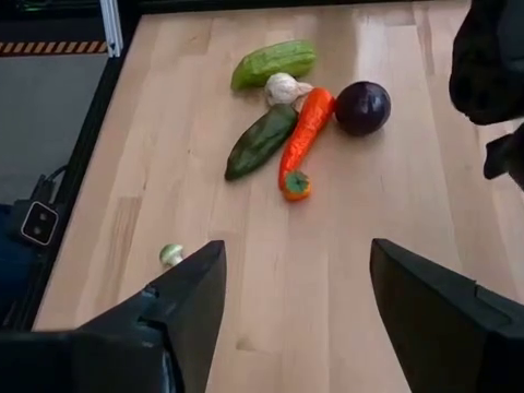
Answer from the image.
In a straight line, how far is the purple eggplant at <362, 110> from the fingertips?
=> 36.6 centimetres
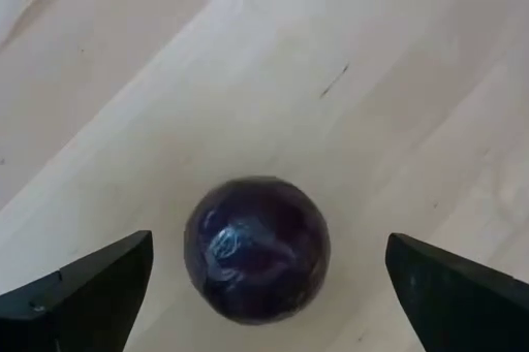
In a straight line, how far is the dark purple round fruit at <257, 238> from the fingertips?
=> 2.2 centimetres
